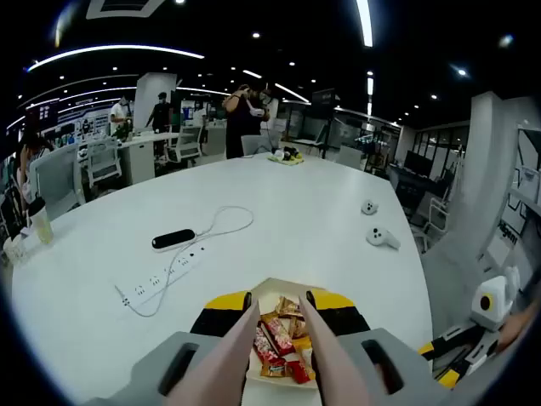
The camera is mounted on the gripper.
How far is it from the spot at 190,151 over to the spot at 128,257? Use metres. Leave out the unit.
2.635
I want to know how far the spot at 263,167 is from the camera. Use metres. Leave out the unit.
1.142
Please tell me the depth of the spot at 163,305 as seen from the camera. Use metres. Leave out the unit.
0.246
Need to know the nearer one: the spot at 210,165 or the spot at 124,226.
spot at 124,226
How far from the spot at 163,305 is the spot at 210,165? Use metres. Leave out the unit.
0.923
Is it the spot at 190,151 or the spot at 128,257 that's closer to the camera?
spot at 128,257
What distance is the spot at 122,237 from the camera at? Use metres. Leave out the unit.
0.367
